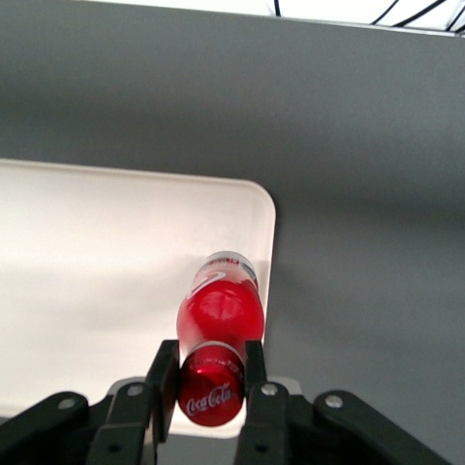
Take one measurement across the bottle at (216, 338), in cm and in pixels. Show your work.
Real size ≈ 3.9 cm
Endpoints: (178, 338), (260, 338)
Apparent size = 260 - 178 = 82 px
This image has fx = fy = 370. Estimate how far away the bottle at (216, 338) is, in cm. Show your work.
Distance = focal length × real size / apparent size = 370 × 3.9 / 82 = 17.6 cm
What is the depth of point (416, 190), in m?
0.39
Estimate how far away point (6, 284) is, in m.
0.39
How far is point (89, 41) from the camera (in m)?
0.39
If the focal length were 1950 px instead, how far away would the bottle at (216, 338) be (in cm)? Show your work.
Distance = focal length × real size / apparent size = 1950 × 3.9 / 82 = 92.7 cm
